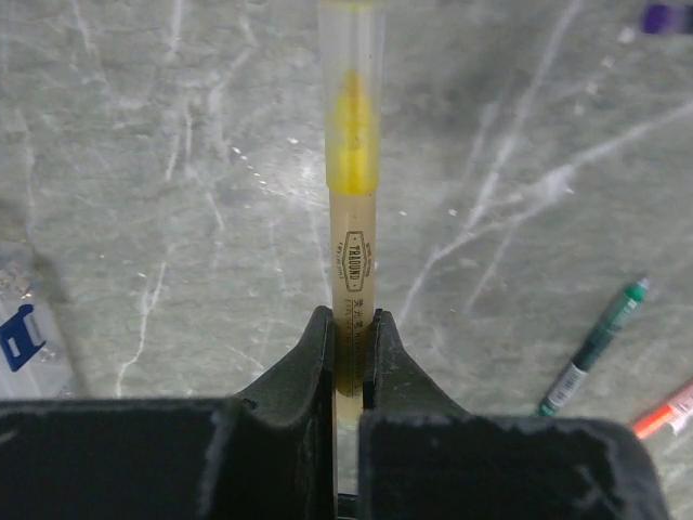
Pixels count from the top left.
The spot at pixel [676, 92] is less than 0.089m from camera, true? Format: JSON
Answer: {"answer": false}
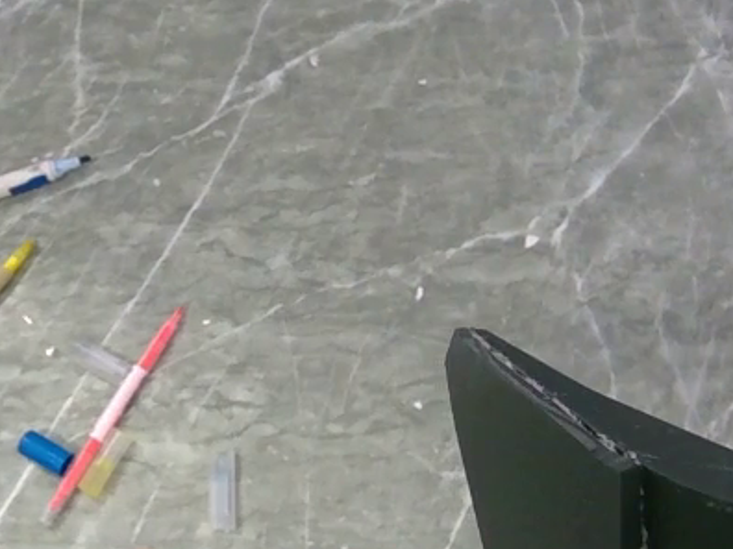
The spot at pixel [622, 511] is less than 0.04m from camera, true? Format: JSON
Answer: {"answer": false}
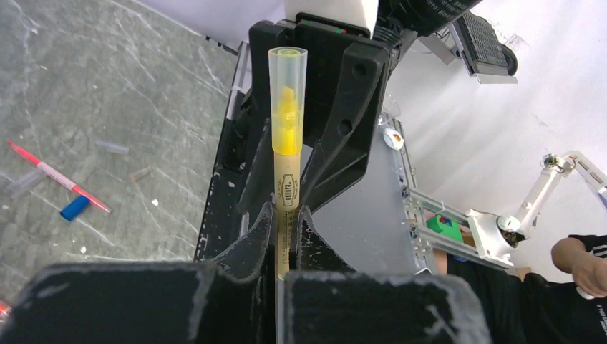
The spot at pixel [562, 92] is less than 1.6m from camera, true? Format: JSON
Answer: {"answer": true}
